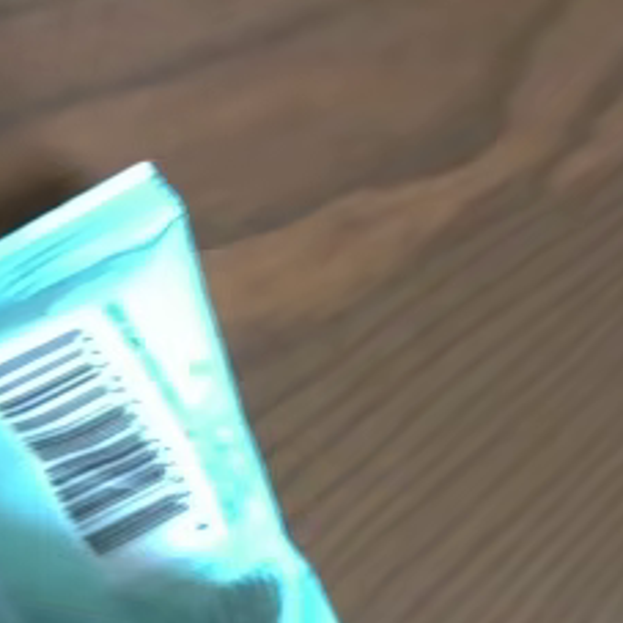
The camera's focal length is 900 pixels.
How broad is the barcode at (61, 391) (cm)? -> 1.5
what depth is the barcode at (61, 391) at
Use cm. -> 10.4
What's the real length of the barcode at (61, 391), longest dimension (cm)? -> 2.7
